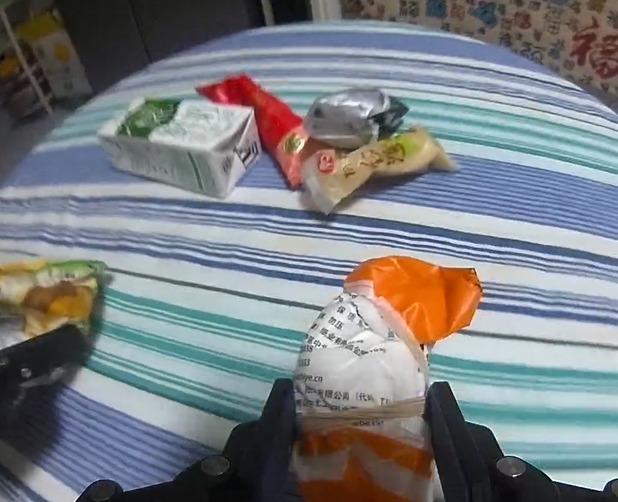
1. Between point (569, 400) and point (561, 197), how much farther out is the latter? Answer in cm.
6.8 cm
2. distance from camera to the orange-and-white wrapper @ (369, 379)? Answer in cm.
10.2 cm
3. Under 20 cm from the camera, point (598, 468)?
yep
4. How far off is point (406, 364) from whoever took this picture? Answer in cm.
10.6 cm
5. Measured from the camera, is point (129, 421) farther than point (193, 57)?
nope
